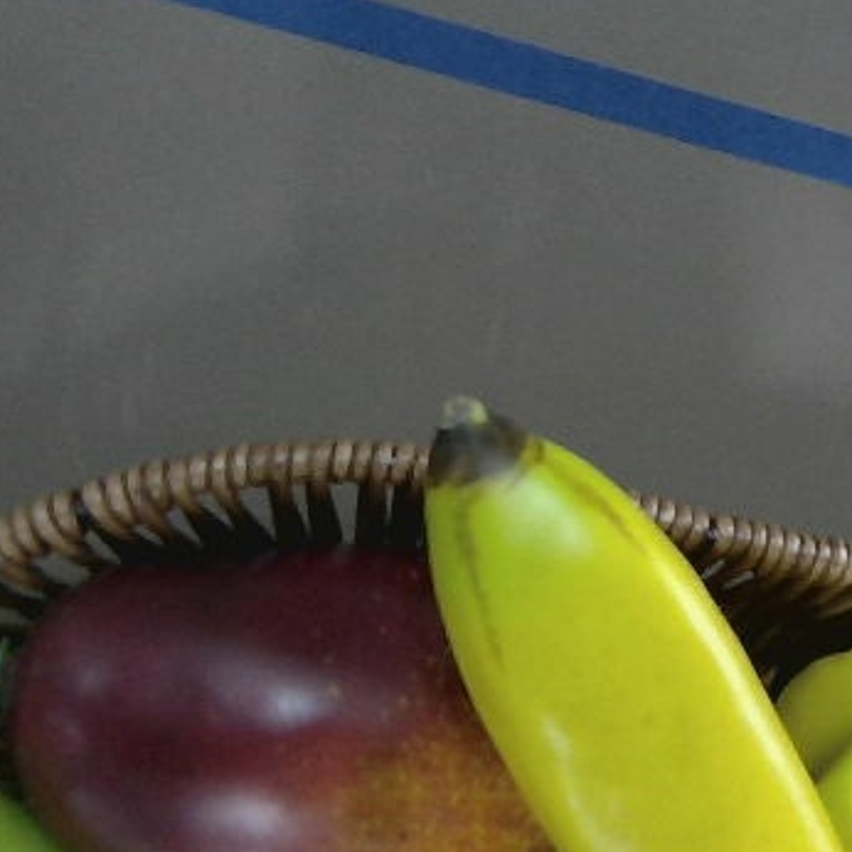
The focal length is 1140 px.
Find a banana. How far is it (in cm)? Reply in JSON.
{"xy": [624, 705], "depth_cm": 14.6}
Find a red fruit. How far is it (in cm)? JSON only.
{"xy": [252, 737], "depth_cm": 16.8}
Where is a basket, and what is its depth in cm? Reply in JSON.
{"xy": [803, 594], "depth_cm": 20.9}
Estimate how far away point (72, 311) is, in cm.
21.5
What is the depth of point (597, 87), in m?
0.226
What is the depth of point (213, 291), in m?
0.218
